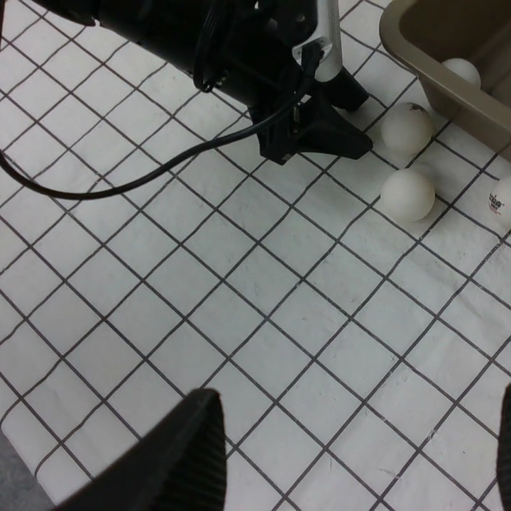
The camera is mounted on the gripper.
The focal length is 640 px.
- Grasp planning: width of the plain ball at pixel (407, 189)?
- 3.4 centimetres
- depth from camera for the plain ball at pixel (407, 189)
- 41.1 centimetres
